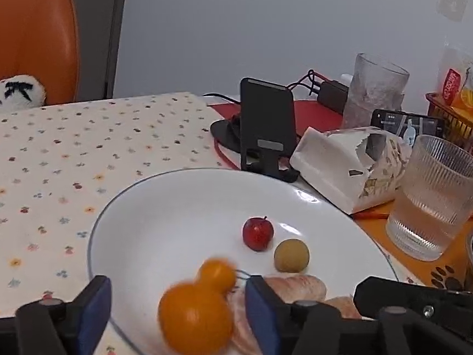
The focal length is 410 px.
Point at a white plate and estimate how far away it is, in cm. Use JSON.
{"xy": [151, 238], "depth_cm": 28.0}
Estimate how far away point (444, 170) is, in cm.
29.3
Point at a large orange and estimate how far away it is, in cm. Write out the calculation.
Location: (194, 315)
Edge pixels: (158, 320), (232, 320)
Size in the image = 232 − 158 = 74 px
Actual size ≈ 4.0 cm
Depth = focal length × actual size / size in the image = 410 × 4.0 / 74 = 22.2 cm
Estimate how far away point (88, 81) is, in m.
1.789
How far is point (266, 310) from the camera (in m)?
0.114
